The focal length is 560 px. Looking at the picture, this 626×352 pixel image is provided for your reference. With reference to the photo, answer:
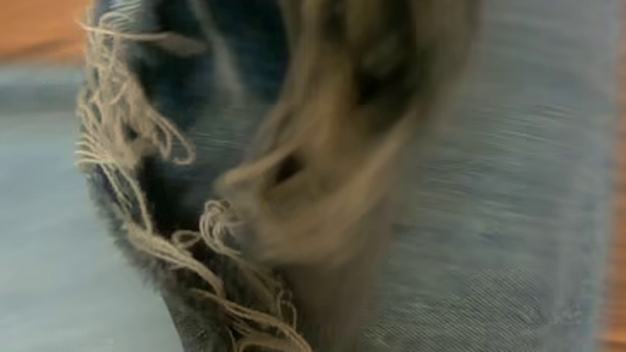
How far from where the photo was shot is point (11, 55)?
212mm

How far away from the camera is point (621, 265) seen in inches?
9.32

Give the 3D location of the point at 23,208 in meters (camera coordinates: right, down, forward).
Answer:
(-0.121, 0.014, 0.220)

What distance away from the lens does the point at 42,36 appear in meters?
0.21

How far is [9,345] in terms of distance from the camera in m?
0.23

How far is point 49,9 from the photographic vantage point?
0.687 ft

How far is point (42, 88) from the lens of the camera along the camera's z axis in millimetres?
213

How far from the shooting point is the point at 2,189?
219 mm

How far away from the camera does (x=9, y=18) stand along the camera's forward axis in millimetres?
210

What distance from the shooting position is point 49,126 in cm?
21.3
